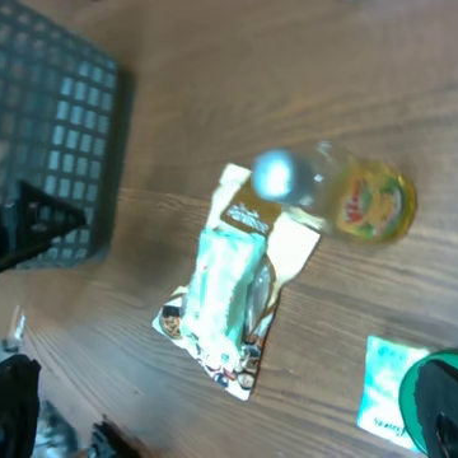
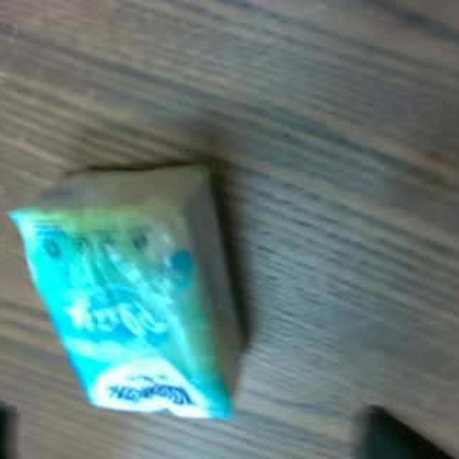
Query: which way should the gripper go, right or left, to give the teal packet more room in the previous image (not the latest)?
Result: left
